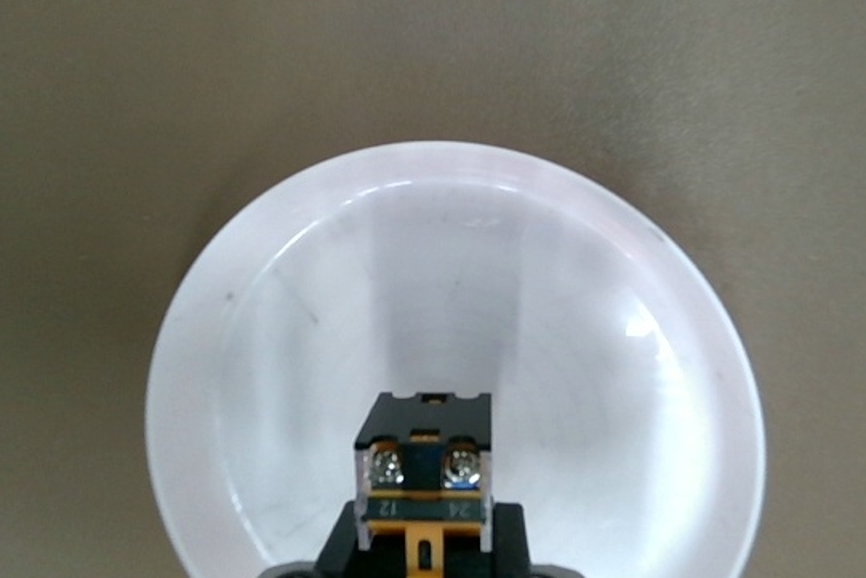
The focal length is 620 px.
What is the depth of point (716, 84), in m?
0.170
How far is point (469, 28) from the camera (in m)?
0.175
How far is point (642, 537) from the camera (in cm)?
18.9
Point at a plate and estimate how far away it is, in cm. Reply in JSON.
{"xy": [465, 269], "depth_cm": 18.1}
